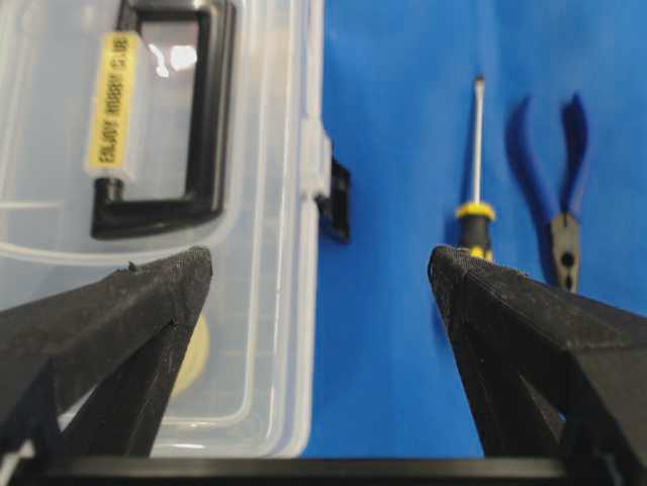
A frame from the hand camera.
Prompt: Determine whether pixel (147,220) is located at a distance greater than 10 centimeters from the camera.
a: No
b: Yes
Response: b

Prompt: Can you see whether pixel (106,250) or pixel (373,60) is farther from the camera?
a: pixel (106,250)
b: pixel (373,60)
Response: b

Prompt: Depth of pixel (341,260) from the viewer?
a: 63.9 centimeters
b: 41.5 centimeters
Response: b

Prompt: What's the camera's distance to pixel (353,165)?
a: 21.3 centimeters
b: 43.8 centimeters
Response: b

